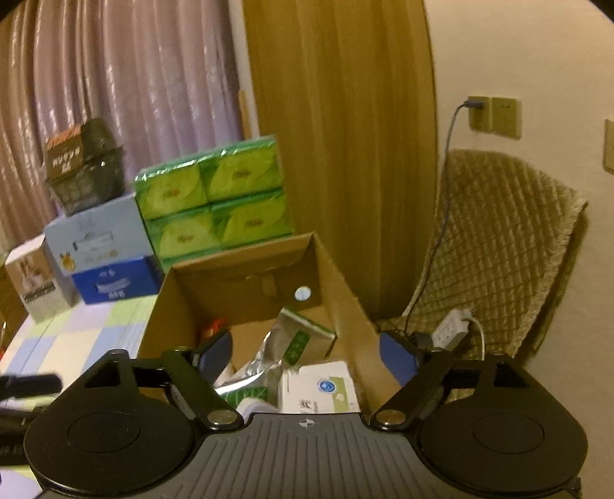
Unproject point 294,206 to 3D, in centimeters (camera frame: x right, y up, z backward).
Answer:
(-3.1, 15.3, -73.0)

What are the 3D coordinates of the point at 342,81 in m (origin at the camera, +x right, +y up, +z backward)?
(0.089, 0.449, -0.593)

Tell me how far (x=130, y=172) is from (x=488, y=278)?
1.60m

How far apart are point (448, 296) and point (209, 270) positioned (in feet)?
2.02

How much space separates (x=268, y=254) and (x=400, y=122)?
1.826ft

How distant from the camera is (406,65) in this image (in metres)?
0.59

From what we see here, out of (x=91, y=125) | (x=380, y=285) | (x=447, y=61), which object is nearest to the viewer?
(x=91, y=125)

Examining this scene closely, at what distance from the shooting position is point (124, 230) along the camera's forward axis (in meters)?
0.47

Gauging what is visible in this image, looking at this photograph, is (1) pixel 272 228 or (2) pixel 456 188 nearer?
(1) pixel 272 228

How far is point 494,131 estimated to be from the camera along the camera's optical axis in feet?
1.63

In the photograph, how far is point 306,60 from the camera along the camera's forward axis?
55.0 cm

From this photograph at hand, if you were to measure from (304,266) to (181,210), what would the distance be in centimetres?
24.0

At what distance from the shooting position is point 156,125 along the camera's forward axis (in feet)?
3.96

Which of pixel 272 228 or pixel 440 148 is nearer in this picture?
pixel 272 228

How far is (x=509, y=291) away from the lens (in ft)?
1.61

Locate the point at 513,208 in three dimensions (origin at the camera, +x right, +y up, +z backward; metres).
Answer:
(0.415, 0.115, -0.458)

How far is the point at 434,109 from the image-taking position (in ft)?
2.20

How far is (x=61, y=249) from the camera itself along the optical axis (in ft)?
1.50

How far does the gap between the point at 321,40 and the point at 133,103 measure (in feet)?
3.72

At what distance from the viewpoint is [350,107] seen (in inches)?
24.83

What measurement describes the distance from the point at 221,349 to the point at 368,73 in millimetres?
732

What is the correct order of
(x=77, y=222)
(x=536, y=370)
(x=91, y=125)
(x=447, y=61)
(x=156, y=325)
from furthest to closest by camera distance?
(x=447, y=61) → (x=536, y=370) → (x=77, y=222) → (x=91, y=125) → (x=156, y=325)
